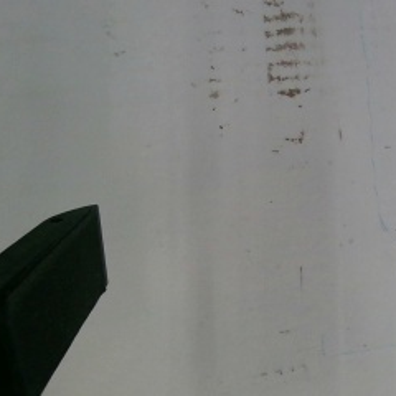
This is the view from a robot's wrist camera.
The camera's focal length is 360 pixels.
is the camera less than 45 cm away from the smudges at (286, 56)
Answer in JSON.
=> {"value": true}
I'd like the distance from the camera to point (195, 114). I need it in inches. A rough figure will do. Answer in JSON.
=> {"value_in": 10}
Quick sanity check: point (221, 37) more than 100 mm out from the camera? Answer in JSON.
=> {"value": true}
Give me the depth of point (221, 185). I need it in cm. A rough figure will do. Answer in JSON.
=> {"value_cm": 25}
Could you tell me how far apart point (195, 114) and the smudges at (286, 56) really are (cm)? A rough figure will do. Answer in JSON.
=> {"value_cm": 8}
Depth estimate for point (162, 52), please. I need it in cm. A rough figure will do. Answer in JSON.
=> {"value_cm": 25}
